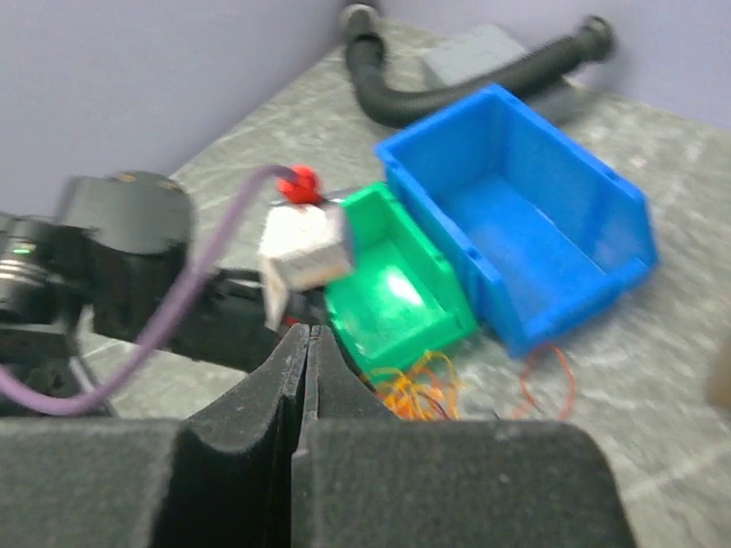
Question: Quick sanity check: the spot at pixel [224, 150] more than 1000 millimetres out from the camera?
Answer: No

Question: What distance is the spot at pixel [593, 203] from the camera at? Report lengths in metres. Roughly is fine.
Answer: Close to 0.48 metres.

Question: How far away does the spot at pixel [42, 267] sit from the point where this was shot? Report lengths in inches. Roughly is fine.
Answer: About 11 inches.

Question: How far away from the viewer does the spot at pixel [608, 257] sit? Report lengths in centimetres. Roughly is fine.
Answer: It's about 50 centimetres away.

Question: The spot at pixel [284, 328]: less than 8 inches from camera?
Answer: No

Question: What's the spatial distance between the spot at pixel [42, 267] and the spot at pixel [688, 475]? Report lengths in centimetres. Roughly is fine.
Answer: About 49 centimetres.

